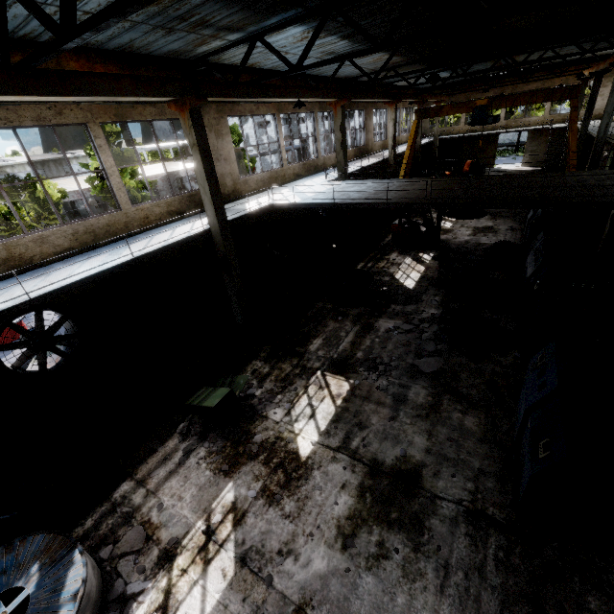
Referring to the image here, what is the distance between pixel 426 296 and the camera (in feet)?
42.2

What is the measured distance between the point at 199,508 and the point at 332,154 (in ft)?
72.4

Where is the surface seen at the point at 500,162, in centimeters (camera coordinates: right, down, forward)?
(2717, -2030, 4316)

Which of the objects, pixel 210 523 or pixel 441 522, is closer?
pixel 441 522

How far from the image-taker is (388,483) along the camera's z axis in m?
6.44

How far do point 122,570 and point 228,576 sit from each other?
2.05 m

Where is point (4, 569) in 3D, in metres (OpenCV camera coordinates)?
(-4.80, 4.16, 4.87)

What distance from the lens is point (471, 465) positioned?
6.54m

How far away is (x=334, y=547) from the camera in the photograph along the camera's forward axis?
18.3 ft

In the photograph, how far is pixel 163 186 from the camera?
3403 centimetres

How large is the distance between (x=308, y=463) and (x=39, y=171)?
93.2 metres

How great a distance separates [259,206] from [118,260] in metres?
6.23

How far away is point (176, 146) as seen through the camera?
73.7 m

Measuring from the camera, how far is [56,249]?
30.3 ft

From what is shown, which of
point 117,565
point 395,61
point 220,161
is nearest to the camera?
point 117,565

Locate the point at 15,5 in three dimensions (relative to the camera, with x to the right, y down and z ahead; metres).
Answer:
(-6.04, -6.25, 6.36)

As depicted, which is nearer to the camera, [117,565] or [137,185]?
[117,565]

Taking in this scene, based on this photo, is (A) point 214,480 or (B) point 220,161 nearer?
(A) point 214,480

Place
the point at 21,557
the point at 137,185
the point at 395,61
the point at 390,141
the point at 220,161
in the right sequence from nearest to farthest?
the point at 21,557 → the point at 220,161 → the point at 395,61 → the point at 390,141 → the point at 137,185

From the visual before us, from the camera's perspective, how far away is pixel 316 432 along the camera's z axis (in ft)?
25.4

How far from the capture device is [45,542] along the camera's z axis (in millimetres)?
5176

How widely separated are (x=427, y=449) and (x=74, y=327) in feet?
36.6

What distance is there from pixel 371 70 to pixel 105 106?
57.9 ft
